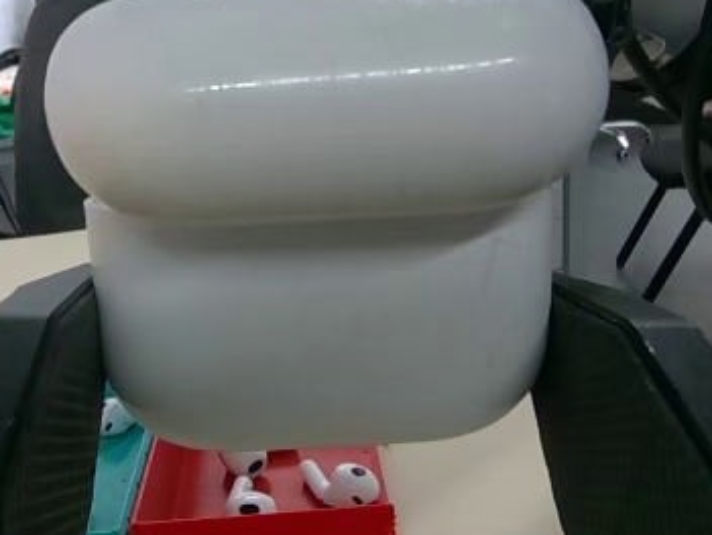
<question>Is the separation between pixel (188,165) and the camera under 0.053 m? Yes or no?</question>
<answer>No.</answer>
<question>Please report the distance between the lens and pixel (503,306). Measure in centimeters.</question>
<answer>8.6</answer>
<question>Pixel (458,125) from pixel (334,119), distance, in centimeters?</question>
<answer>1.1</answer>
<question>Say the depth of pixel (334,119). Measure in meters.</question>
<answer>0.074</answer>
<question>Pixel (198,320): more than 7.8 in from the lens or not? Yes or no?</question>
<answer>No.</answer>
